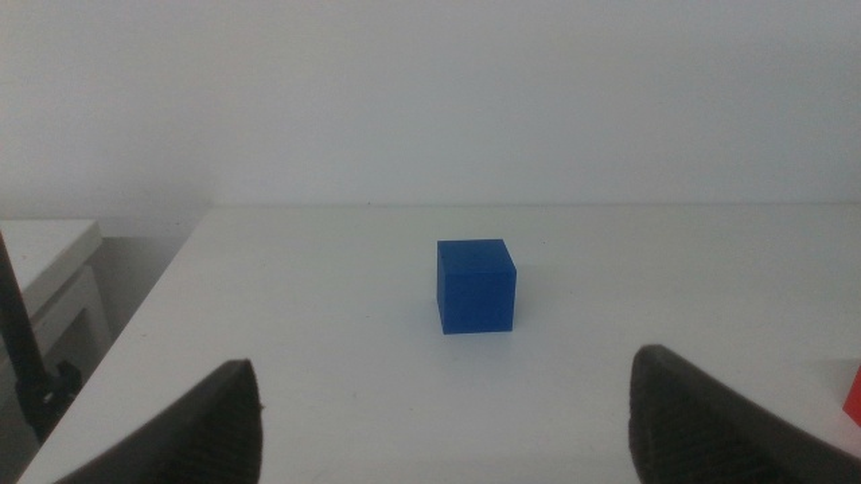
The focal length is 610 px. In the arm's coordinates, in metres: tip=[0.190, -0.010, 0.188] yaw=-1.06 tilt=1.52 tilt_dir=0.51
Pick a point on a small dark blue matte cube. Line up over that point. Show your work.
Small dark blue matte cube: pixel (476, 285)
Spot straight below the gripper: below the image
Offset right in the image ~ 0.030 m
Offset up in the image ~ 0.269 m
Image right, in the arm's axes = (cos(yaw), sin(yaw)) = (cos(-1.06), sin(-1.06)) = (0.489, -0.872)
Image up, in the arm's axes = (-sin(yaw), cos(yaw)) = (0.872, 0.489)
Move = offset right * image right + offset up * image up = 0.030 * (0.489, -0.872) + 0.269 * (0.872, 0.489) = (0.249, 0.105) m
New position = tip + move = (0.190, -0.010) + (0.249, 0.105) = (0.439, 0.095) m
Length of the move = sqrt(0.249**2 + 0.105**2) = 0.270 m
Lined up before moving (within 0.02 m)? 0.270 >= 0.02, so no
